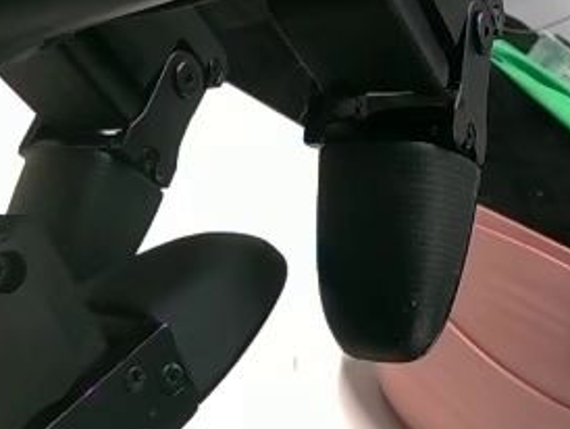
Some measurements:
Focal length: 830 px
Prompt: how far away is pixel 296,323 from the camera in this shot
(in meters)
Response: Approx. 0.373 m

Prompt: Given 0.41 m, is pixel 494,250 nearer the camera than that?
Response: Yes

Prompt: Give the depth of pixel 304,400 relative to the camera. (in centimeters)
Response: Approx. 32.3 cm

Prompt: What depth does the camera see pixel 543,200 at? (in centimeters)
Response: Approx. 100.8 cm

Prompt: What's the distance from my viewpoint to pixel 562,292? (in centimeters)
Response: Approx. 27.8 cm

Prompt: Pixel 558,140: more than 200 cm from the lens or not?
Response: No

